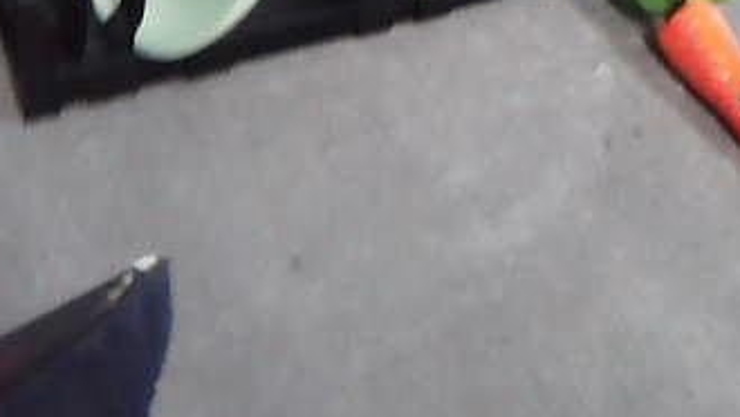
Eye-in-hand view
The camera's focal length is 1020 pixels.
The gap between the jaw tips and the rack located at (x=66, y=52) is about 0.424 m.
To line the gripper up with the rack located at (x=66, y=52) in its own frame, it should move 0.216 m left and 0.086 m down.
